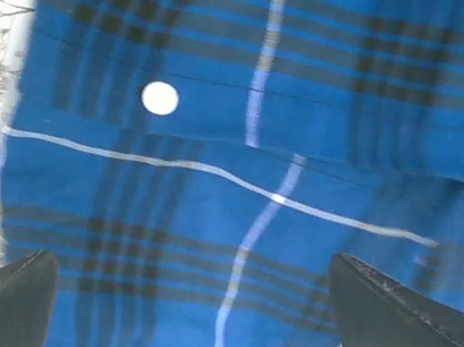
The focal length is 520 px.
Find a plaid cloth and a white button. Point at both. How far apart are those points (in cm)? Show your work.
Plaid cloth: pixel (393, 58), depth ~ 22.7 cm
White button: pixel (160, 98), depth ~ 20.5 cm
Difference across the image ~ 10.3 cm
Depth difference = 22.7 - 20.5 = 2.2 cm
Straight-line distance = sqrt(difference across the image**2 + depth difference**2) = sqrt(10.3**2 + 2.2**2) = 10.5 cm
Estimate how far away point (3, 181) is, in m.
0.22
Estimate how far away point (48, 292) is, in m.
0.14
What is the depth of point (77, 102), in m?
0.20
